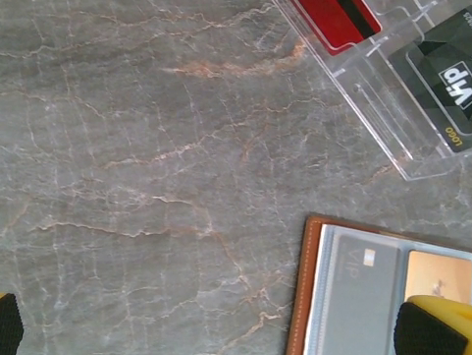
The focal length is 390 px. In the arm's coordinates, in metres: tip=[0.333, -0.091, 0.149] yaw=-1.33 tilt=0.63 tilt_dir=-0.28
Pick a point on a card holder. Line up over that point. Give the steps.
Card holder: at (394, 265)
Going straight down, the gripper lands at: (130, 250)
Error right in the picture ≈ 0.179 m
Error up in the picture ≈ -0.018 m
Picture right, in the arm's axes = (cos(yaw), sin(yaw)) = (cos(-1.33), sin(-1.33)) = (0.238, -0.971)
Picture up, in the arm's axes = (-sin(yaw), cos(yaw)) = (0.971, 0.238)
Move = error right * picture right + error up * picture up = 0.179 * (0.238, -0.971) + (-0.018) * (0.971, 0.238) = (0.025, -0.178) m
Target = tip + move = (0.333, -0.091) + (0.025, -0.178) = (0.358, -0.269) m
Distance to move = sqrt(0.025^2 + (-0.178)^2) = 0.180 m
Lined up to begin with (within 0.02 m)? 0.180 >= 0.02, so no
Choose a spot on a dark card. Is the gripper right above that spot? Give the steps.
Dark card: at (453, 71)
Going straight down, the gripper lands at: (130, 250)
Error right in the picture ≈ 0.196 m
Error up in the picture ≈ 0.107 m
Picture right, in the arm's axes = (cos(yaw), sin(yaw)) = (cos(-1.33), sin(-1.33)) = (0.238, -0.971)
Picture up, in the arm's axes = (-sin(yaw), cos(yaw)) = (0.971, 0.238)
Move = error right * picture right + error up * picture up = 0.196 * (0.238, -0.971) + 0.107 * (0.971, 0.238) = (0.151, -0.165) m
Target = tip + move = (0.333, -0.091) + (0.151, -0.165) = (0.484, -0.256) m
Distance to move = sqrt(0.151^2 + (-0.165)^2) = 0.224 m
Lined up (within 0.02 m)? 0.224 >= 0.02, so no
